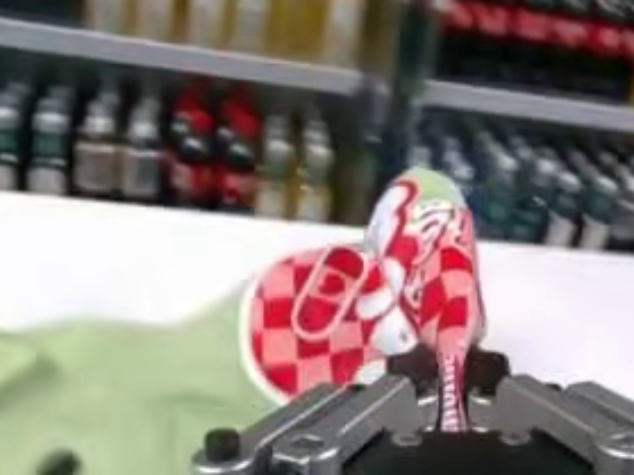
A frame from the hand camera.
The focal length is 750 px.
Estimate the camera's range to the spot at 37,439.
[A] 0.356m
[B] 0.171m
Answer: A
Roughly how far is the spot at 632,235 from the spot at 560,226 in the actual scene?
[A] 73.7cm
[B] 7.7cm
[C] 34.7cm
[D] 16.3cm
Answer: D
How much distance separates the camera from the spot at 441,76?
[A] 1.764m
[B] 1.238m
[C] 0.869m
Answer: B
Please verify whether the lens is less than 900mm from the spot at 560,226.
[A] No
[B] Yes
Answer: A
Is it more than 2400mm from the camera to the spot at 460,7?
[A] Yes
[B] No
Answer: B
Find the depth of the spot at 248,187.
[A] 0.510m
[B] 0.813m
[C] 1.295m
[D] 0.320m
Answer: C
